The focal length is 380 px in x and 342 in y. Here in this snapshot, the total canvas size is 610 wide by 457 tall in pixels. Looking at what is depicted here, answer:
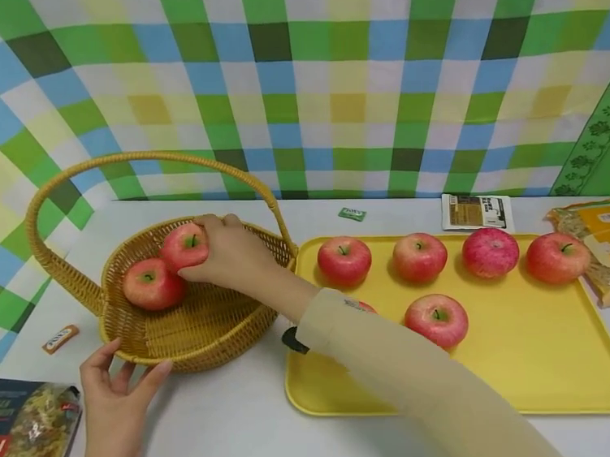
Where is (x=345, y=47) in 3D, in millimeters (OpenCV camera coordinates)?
(55, -269, 521)

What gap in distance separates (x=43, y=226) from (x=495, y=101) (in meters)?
0.725

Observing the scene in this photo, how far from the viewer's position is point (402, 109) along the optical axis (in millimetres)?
588

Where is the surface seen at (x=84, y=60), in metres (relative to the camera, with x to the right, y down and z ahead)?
(-0.304, -0.259, 0.574)

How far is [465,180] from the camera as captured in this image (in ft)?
2.234

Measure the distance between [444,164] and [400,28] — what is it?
25.7 cm

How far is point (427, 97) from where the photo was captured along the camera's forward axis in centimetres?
56.9

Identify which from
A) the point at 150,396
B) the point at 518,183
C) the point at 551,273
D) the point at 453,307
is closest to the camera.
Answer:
the point at 150,396

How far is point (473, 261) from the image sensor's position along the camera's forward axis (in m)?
0.531

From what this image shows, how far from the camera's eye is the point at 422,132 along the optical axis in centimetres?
61.2

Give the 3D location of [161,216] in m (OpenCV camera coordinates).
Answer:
(-0.315, -0.028, 0.877)

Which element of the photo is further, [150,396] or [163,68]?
[163,68]

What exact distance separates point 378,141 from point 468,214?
0.214 metres

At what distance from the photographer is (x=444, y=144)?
61.6 centimetres

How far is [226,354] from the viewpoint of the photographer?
49.1 centimetres

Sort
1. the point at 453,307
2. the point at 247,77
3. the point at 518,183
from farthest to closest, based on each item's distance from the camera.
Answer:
the point at 518,183 > the point at 247,77 > the point at 453,307

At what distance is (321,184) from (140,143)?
12.73 inches

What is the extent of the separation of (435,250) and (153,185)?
532 millimetres

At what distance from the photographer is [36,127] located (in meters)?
0.606

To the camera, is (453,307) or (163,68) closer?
(453,307)

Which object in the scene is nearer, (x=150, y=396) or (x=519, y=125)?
(x=150, y=396)

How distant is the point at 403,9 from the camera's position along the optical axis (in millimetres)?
473

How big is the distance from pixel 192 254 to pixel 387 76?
15.01 inches
